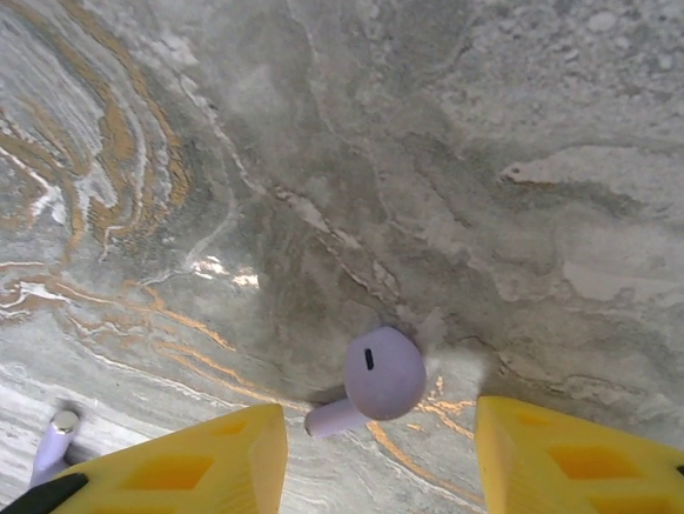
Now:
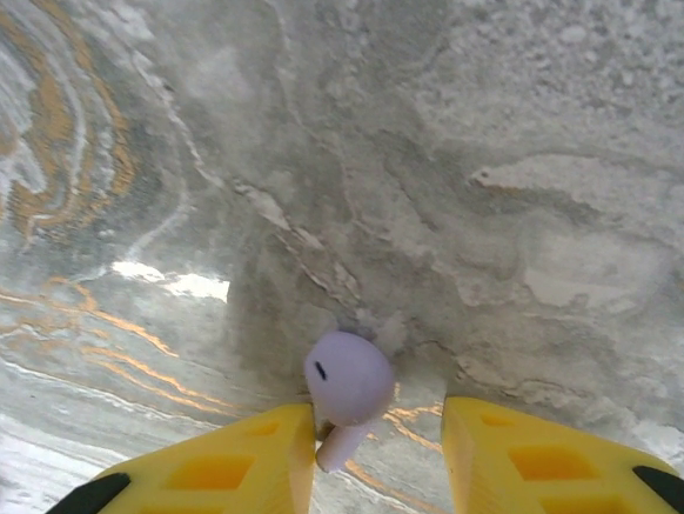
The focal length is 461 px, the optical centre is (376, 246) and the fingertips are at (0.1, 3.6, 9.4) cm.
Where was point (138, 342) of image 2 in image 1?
[201, 338]
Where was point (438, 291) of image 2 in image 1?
[476, 287]
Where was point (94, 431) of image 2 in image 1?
[169, 416]
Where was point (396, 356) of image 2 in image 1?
[438, 351]
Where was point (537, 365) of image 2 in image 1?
[583, 360]
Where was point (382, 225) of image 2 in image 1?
[416, 224]
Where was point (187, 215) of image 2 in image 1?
[236, 222]
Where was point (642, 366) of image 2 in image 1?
out of view
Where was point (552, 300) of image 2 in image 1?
[595, 294]
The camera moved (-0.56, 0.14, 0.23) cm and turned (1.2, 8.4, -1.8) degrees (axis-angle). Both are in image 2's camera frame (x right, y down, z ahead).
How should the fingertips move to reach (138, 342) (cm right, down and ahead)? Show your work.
Match in image 1: (201, 338)
Lens distortion: small, but the shift is too small to rely on once the turn is undone
Estimated depth ≈ 8.8 cm
Right of the camera = (x - centre x) * depth / focal length = (138 - 376) * 8.8 / 461 = -4.5 cm
Down from the camera = (y - centre y) * depth / focal length = (342 - 246) * 8.8 / 461 = 1.8 cm
Offset = (right, down, depth) - fingertips = (-4.5, 1.8, 8.8) - (0.1, 3.6, 9.4) = (-4.6, -1.8, -0.6) cm
Between the fingers? maybe
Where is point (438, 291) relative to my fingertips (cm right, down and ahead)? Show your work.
Match in image 1: (476, 287)
Lens distortion: small
With the camera's turn undone = (476, 287) rotated by (-1.2, -8.4, 1.8) degrees = (406, 298)
Shift in x = 406 - 438 = -32 px
Pixels from centre = 406 - 376 = 30 px
Depth = (focal length * move right - pixels from centre * move ahead) / shift = (461 * (-0.56) - 30 * 0.23) / (-32) = (-258.16 - 6.9) / (-32) = -265.06 / (-32) = 8.3 cm
Right of the camera = (x - centre x) * depth / focal length = (438 - 376) * 8.3 / 461 = 1.1 cm
Down from the camera = (y - centre y) * depth / focal length = (291 - 246) * 8.3 / 461 = 0.8 cm
Offset = (right, down, depth) - fingertips = (1.1, 0.8, 8.3) - (0.1, 3.6, 9.4) = (1.0, -2.8, -1.1) cm
Between the fingers? no
